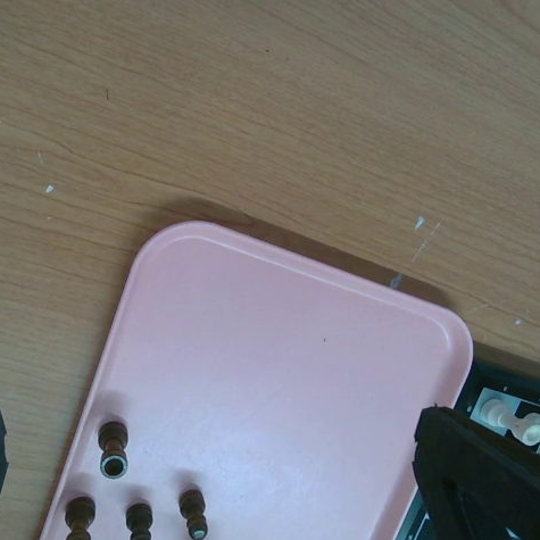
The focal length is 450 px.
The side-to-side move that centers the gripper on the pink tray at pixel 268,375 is 3.5 cm to the right.
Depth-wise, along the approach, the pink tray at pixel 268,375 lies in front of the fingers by 14.2 cm.
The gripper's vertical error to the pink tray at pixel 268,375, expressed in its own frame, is 9.3 cm down.
